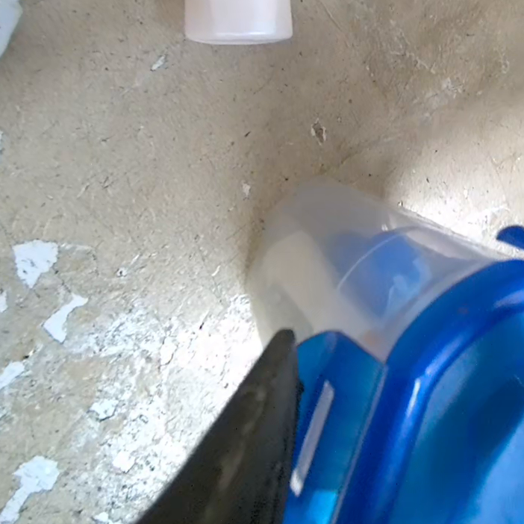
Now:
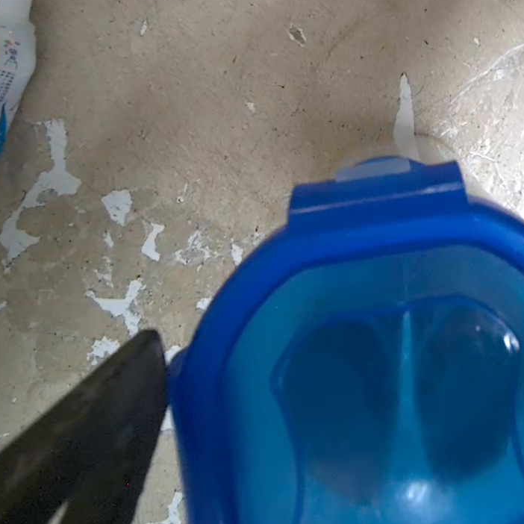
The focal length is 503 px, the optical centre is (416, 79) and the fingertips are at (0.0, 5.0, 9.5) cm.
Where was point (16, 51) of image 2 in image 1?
out of view
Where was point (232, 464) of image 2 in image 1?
out of view
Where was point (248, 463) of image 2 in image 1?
out of view
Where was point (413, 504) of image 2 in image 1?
out of view
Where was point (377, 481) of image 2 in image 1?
out of view
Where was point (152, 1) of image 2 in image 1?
[182, 41]
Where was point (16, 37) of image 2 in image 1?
out of view
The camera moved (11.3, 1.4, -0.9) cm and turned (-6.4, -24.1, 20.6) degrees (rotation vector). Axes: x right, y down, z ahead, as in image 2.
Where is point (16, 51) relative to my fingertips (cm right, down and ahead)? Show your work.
Match in image 1: out of view, so can't triangulate
Estimated depth ~ 22.2 cm
Right of the camera = (x - centre x) * depth / focal length = (16 - 416) * 22.2 / 503 = -17.7 cm
Down from the camera = (y - centre y) * depth / focal length = (51 - 79) * 22.2 / 503 = -1.2 cm
From the fingertips = (right, down, depth) - fingertips = (-17.7, -1.2, 22.2) - (0.0, 5.0, 9.5) = (-17.7, -6.2, 12.7) cm
If I closed now, would that point be between the fingertips? no
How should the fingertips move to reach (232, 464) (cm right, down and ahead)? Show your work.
Match in image 1: out of view, so can't triangulate
Estimated depth ~ 9.5 cm
Right of the camera ~ -3.5 cm
Down from the camera ~ 6.8 cm
From the fingertips = (right, down, depth) - fingertips = (-3.5, 6.8, 9.5) - (0.0, 5.0, 9.5) = (-3.5, 1.8, 0.0) cm
If I closed now, would that point be between the fingertips? maybe
